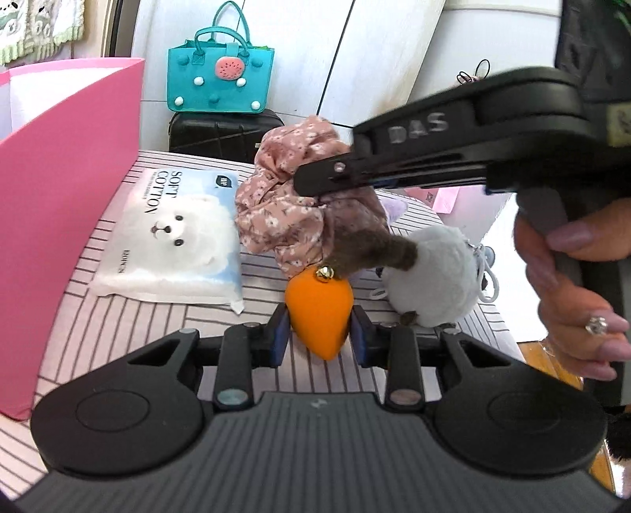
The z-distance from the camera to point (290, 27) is 773 mm.
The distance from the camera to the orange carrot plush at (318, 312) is 129 mm.
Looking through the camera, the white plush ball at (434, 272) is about 181 mm away.
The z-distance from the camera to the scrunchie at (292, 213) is 156 mm.
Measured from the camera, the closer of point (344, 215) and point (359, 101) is point (344, 215).
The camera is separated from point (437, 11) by 794 mm.
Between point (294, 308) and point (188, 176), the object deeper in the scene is point (188, 176).
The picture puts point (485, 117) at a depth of 63 mm.
